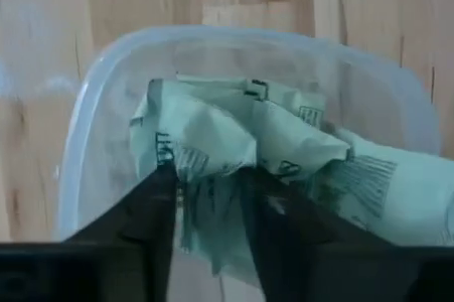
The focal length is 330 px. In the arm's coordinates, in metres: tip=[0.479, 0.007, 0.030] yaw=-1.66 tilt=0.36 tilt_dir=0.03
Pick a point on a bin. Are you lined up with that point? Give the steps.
Bin: at (91, 100)
Where the gripper would land: (214, 180)
Gap right in the picture ≈ -0.048 m
Gap up in the picture ≈ 0.029 m
Picture right, in the arm's axes = (cos(yaw), sin(yaw)) = (cos(-1.66), sin(-1.66)) = (-0.089, -0.996)
Picture up, in the arm's axes = (-sin(yaw), cos(yaw)) = (0.996, -0.089)
Move = gap right × picture right + gap up × picture up = -0.048 × (-0.089, -0.996) + 0.029 × (0.996, -0.089) = (0.033, 0.045) m
Target = tip + move = (0.479, 0.007) + (0.033, 0.045) = (0.512, 0.052) m
Length of the move = √(0.033² + 0.045²) = 0.056 m
Lined up (within 0.02 m)? 0.056 ≥ 0.02, so no
